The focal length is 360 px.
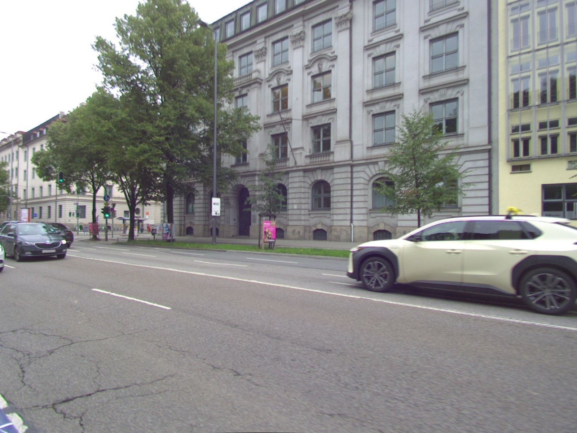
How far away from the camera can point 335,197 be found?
92.4ft

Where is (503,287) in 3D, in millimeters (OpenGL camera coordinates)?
(3608, -1153, -6358)

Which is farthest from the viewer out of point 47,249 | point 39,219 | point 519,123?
point 39,219

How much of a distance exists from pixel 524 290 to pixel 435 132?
35.9 ft

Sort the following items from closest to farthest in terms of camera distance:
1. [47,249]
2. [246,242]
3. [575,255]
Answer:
[575,255] → [47,249] → [246,242]

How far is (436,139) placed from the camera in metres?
15.8

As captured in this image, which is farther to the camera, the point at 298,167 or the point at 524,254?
the point at 298,167

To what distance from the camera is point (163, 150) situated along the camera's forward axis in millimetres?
22881

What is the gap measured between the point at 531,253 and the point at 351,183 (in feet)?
71.5

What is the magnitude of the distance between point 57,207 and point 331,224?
188 feet

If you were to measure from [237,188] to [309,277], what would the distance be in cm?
2439

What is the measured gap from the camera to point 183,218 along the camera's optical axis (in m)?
40.3

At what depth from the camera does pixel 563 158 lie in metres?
20.4

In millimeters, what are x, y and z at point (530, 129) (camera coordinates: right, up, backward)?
(13496, 4750, -21250)

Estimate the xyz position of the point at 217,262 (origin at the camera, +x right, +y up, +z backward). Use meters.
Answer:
(-3.28, -2.06, -16.27)

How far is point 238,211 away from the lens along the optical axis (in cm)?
3565

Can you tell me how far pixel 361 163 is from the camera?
2722 cm

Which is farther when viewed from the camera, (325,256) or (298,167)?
(298,167)

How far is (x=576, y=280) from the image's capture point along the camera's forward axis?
584 cm

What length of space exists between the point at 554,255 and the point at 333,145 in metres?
23.7

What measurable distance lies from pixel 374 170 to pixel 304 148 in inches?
255

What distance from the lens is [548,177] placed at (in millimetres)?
20730
